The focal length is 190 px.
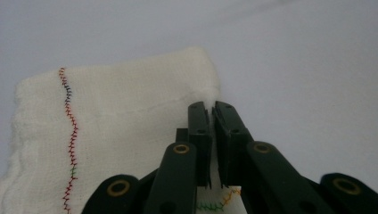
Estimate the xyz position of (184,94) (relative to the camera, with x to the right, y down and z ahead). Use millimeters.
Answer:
(-2, -8, 117)

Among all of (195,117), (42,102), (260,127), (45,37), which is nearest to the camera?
(195,117)

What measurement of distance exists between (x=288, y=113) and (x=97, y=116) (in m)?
0.137

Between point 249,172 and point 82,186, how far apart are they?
77 mm

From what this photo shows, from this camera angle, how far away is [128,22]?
7.35 inches

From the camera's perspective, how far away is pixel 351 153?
13.9cm

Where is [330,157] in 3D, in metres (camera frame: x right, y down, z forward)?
(0.101, 0.036, 0.136)

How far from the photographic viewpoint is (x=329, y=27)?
205 millimetres

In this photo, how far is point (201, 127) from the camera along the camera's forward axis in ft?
0.267

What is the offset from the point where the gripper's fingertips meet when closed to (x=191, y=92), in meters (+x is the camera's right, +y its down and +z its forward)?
(-0.009, -0.015, 0.005)

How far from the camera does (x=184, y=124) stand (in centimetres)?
10.7

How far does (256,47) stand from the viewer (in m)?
0.184

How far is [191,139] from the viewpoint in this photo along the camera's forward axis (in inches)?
3.02

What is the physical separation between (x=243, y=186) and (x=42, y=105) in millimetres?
117

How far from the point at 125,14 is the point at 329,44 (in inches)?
8.16

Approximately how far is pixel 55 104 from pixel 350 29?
283 mm

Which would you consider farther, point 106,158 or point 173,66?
point 173,66

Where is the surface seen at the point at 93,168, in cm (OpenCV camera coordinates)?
(-4.7, 3.1, 9.5)

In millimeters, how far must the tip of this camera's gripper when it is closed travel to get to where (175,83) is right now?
30

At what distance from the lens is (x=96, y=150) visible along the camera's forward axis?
0.099 m

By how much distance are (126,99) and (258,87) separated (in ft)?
0.351

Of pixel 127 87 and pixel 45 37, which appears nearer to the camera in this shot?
pixel 127 87

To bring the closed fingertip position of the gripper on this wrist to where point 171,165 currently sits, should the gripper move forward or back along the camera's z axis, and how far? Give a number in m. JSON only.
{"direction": "back", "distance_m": 0.050}

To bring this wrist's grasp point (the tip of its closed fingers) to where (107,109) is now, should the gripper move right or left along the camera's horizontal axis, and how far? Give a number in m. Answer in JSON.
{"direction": "left", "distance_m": 0.058}

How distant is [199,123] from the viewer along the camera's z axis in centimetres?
8.3

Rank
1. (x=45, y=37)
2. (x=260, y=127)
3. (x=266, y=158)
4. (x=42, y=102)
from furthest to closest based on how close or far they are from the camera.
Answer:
1. (x=45, y=37)
2. (x=260, y=127)
3. (x=42, y=102)
4. (x=266, y=158)

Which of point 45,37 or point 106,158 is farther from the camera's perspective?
point 45,37
